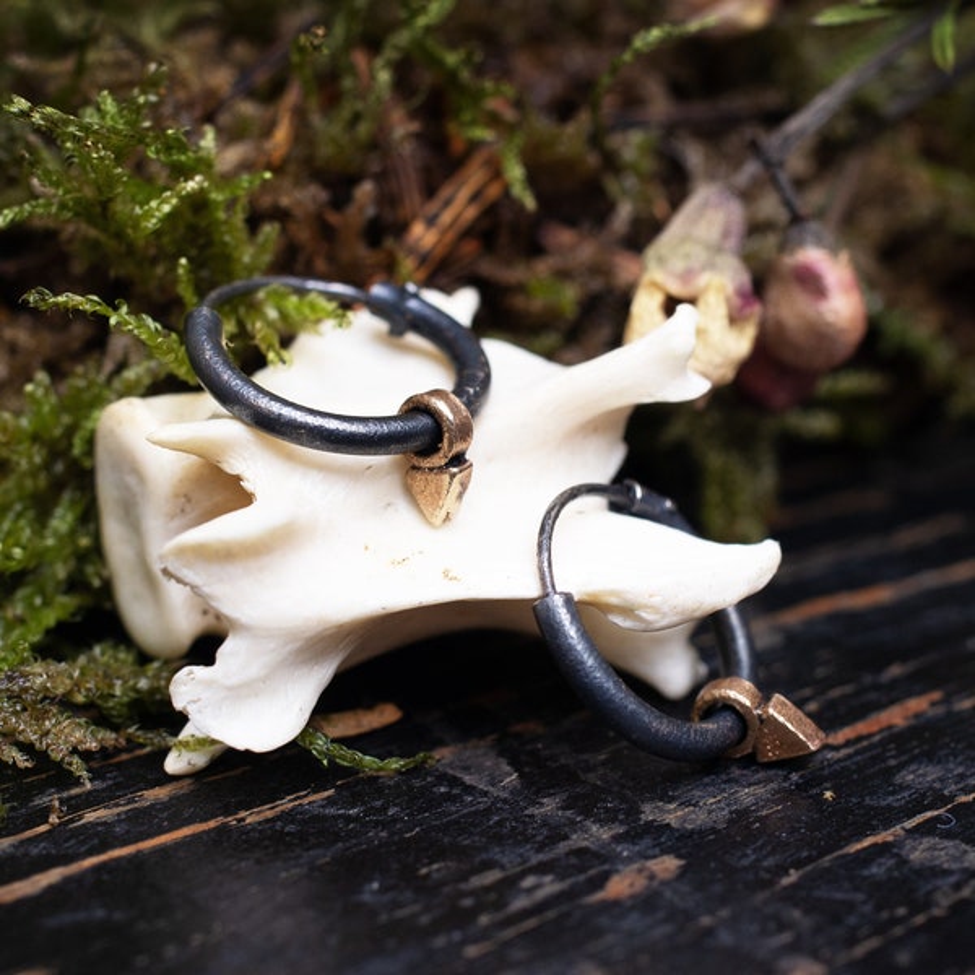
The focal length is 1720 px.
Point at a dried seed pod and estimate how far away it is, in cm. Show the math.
Position in the image: (701, 281)
Opposite edges: (697, 189), (714, 384)
Apparent size = √((714 − 697)² + (384 − 189)²) = 196 px
Physical size ≈ 1.5 cm
Depth = focal length × physical size / apparent size = 1720 × 1.5 / 196 = 13.2 cm
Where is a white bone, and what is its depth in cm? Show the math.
Position in the image: (374, 543)
Opposite edges: (111, 558), (774, 543)
Apparent size = √((774 − 111)² + (558 − 543)²) = 663 px
Physical size ≈ 4.3 cm
Depth = focal length × physical size / apparent size = 1720 × 4.3 / 663 = 11.2 cm
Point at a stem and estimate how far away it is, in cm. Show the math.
Position in the image: (829, 103)
Opposite edges: (732, 186), (940, 8)
Apparent size = √((940 − 732)² + (186 − 8)²) = 274 px
Physical size ≈ 2.2 cm
Depth = focal length × physical size / apparent size = 1720 × 2.2 / 274 = 13.8 cm
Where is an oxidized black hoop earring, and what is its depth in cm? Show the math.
Position in the image: (361, 434)
Opposite edges: (186, 324), (472, 431)
Apparent size = √((472 − 186)² + (431 − 324)²) = 305 px
Physical size ≈ 1.9 cm
Depth = focal length × physical size / apparent size = 1720 × 1.9 / 305 = 10.7 cm
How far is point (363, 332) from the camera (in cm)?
12.5
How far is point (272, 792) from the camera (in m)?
0.11
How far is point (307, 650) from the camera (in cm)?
10.9
